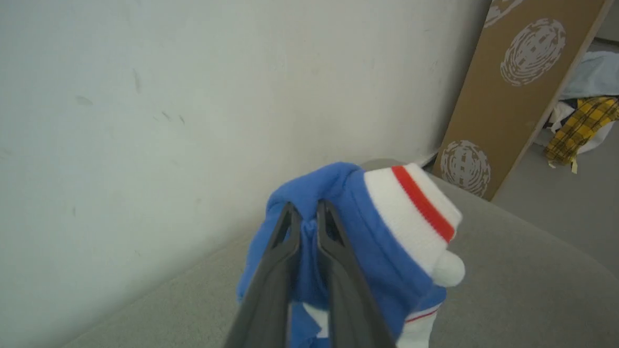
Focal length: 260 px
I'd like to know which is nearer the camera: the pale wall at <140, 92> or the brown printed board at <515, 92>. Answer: the pale wall
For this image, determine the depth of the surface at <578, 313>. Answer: 31.9 cm
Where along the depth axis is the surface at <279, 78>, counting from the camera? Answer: 45.3 cm
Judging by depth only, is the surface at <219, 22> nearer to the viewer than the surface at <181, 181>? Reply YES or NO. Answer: YES
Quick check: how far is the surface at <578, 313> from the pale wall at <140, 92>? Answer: 64.6 cm
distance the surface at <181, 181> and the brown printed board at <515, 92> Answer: 89.0 cm
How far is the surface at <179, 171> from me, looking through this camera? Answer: 42.8 cm
